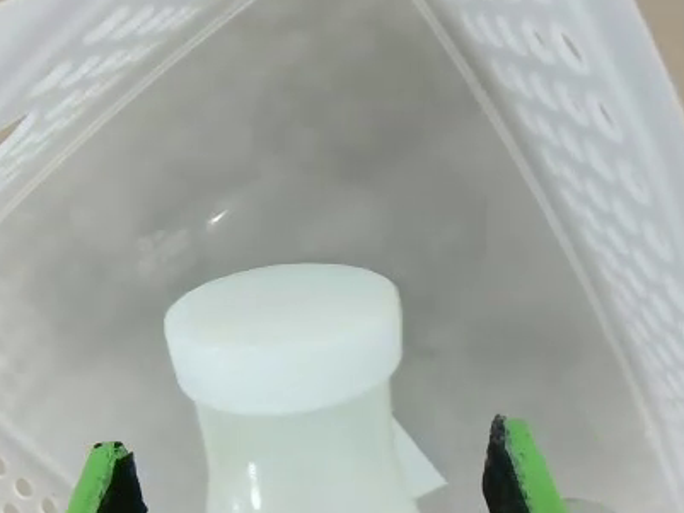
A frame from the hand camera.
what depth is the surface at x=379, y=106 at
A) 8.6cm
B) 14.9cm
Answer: B
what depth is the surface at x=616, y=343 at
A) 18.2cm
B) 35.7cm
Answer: A
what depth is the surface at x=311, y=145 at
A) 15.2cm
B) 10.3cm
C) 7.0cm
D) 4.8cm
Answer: A
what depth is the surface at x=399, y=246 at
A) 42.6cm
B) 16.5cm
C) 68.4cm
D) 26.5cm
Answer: B
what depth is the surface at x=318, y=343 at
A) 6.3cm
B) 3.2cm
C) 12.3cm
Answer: C
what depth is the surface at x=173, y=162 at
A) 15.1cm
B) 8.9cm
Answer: A
